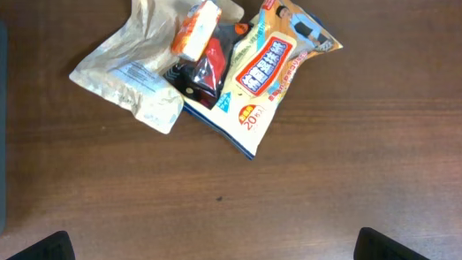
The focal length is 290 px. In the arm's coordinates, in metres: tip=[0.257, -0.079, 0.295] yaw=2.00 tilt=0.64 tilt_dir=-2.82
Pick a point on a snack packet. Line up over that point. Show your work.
Snack packet: at (273, 68)
Spot straight below the gripper: (198, 206)
Error right in the picture ~ 0.098 m
Error up in the picture ~ 0.186 m
Picture right, in the arm's axes = (cos(yaw), sin(yaw)) = (cos(2.00), sin(2.00)) = (-0.416, 0.909)
Picture up, in the arm's axes = (-sin(yaw), cos(yaw)) = (-0.909, -0.416)
Move = error right * picture right + error up * picture up = 0.098 * (-0.416, 0.909) + 0.186 * (-0.909, -0.416) = (-0.210, 0.012) m
New position = tip + move = (0.257, -0.079) + (-0.210, 0.012) = (0.047, -0.067) m
Length of the move = sqrt((-0.210)**2 + 0.012**2) = 0.210 m
Lined up to begin with (within 0.02 m)? 0.210 >= 0.02, so no
